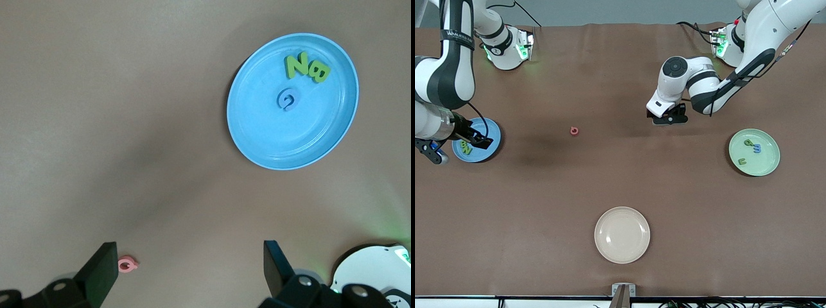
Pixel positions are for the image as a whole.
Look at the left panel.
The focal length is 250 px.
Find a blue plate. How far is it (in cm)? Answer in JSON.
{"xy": [270, 138], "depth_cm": 39.0}
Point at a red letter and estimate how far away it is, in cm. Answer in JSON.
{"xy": [129, 263], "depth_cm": 45.6}
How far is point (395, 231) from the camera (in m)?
0.509
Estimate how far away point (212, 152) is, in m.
0.395
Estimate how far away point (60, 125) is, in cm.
35.3
